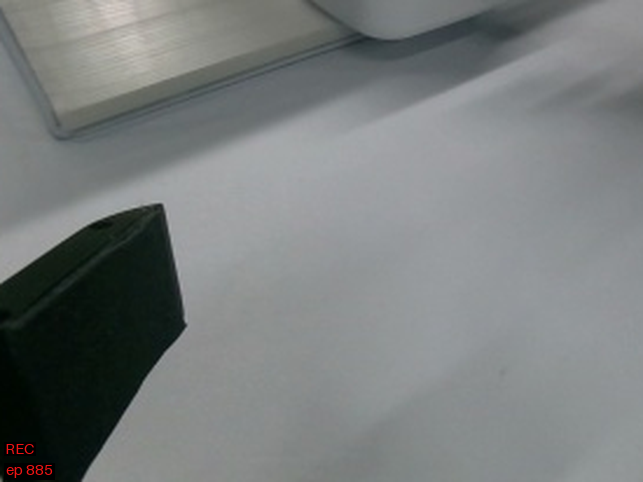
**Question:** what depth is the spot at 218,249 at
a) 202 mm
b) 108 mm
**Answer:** a

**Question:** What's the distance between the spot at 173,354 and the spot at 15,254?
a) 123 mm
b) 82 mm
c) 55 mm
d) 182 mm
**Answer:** b

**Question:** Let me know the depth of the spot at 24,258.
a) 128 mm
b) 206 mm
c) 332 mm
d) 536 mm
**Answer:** b

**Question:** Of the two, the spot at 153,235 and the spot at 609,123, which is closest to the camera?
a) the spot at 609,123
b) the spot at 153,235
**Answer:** b

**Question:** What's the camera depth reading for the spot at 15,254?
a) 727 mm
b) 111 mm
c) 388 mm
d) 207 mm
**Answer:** d

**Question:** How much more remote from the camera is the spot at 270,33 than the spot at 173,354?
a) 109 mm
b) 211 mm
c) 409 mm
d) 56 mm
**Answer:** a

